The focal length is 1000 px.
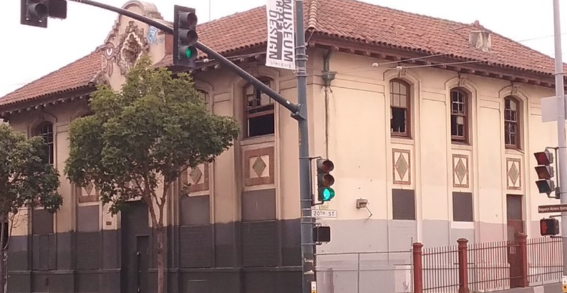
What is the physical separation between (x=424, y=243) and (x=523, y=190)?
4.90 meters

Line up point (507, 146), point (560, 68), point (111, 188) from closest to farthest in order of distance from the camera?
point (560, 68) → point (111, 188) → point (507, 146)

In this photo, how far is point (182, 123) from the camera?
24.1 m

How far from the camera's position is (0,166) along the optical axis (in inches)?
1180

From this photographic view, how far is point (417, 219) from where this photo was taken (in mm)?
26856

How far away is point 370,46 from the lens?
25.1 meters

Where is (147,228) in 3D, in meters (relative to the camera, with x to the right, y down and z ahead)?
(-4.00, 2.42, 29.47)

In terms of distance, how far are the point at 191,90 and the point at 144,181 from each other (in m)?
2.58

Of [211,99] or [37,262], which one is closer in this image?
[211,99]

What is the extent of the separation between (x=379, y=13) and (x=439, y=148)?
454 centimetres

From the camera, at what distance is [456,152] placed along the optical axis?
28209 mm

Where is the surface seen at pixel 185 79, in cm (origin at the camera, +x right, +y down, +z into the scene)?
(-244, -168, 2492)

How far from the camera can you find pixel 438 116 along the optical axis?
27.7 metres

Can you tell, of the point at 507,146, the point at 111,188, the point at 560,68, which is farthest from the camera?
the point at 507,146

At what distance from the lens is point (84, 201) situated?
3204 centimetres

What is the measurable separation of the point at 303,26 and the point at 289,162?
5.57 m

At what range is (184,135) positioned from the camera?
2392cm

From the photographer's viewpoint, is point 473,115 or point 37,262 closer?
point 473,115

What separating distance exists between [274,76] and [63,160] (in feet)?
33.2

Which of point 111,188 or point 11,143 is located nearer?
point 111,188

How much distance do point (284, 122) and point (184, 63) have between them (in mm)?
8217

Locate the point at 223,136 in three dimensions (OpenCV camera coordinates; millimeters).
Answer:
(-1482, -248, 24853)

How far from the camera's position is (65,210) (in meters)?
32.7
